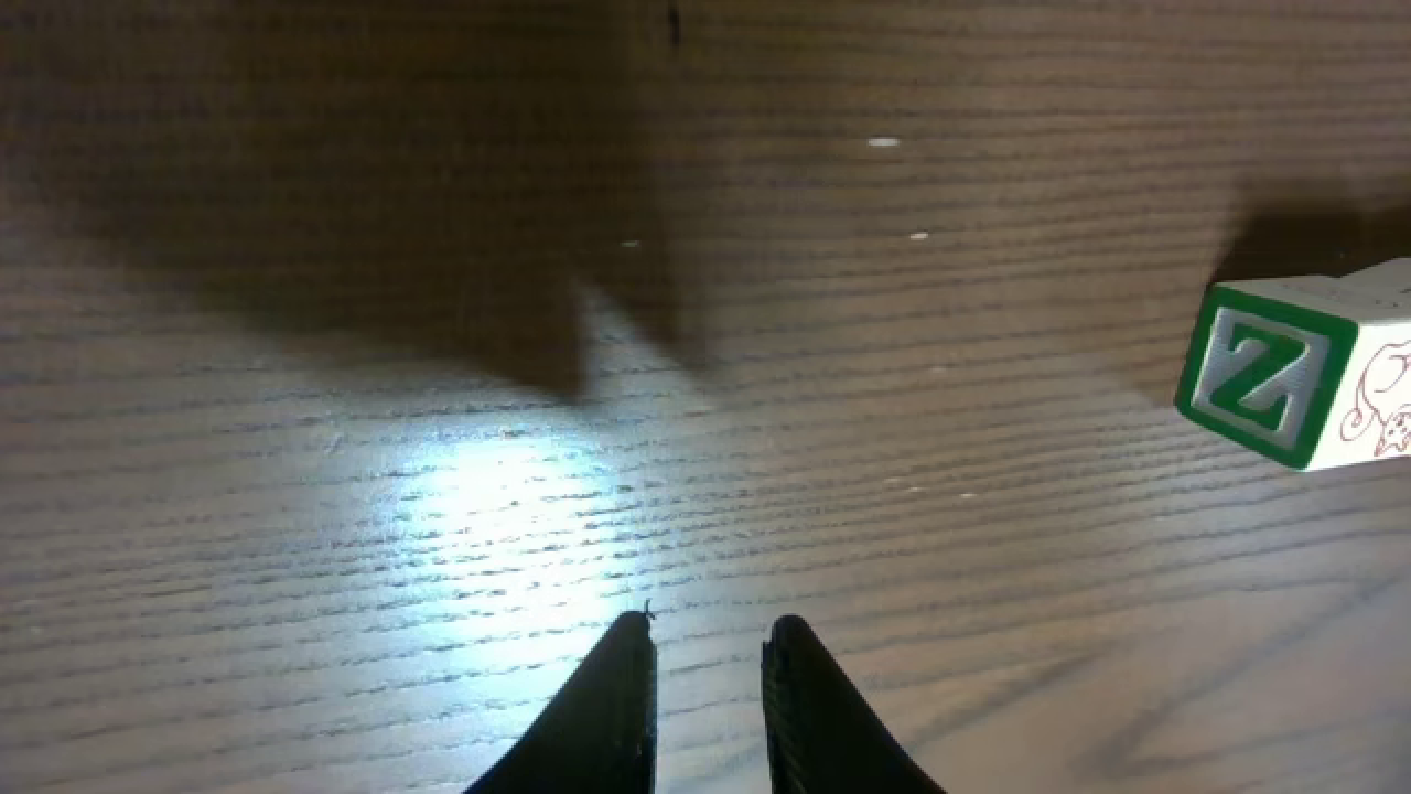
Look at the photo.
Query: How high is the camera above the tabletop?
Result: 113 mm
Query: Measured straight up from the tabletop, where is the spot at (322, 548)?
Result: 0 mm
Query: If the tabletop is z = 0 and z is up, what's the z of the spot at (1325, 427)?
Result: 28 mm
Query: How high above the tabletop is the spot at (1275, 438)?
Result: 21 mm
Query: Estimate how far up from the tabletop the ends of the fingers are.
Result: 41 mm
